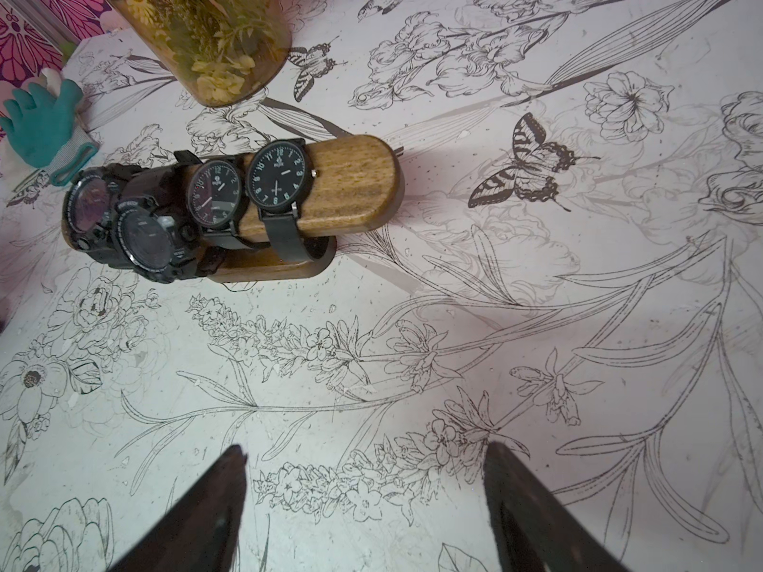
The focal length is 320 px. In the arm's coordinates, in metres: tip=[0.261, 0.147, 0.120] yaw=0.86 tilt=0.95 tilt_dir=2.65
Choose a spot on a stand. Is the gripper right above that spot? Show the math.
Stand: pixel (350, 183)
Spot straight below the gripper: (422, 456)
Offset right in the picture ≈ -0.017 m
Offset up in the picture ≈ 0.127 m
Picture right, in the arm's axes = (cos(yaw), sin(yaw)) = (cos(0.86), sin(0.86)) = (0.652, 0.758)
Picture up, in the arm's axes = (-sin(yaw), cos(yaw)) = (-0.758, 0.652)
Move = offset right · picture right + offset up · picture up = -0.017 · (0.652, 0.758) + 0.127 · (-0.758, 0.652) = (-0.107, 0.070) m
Target = tip + move = (0.261, 0.147) + (-0.107, 0.070) = (0.154, 0.217) m
Distance to move = √((-0.107)² + 0.070²) = 0.128 m
Lined up (within 0.02 m)? 0.128 ≥ 0.02, so no
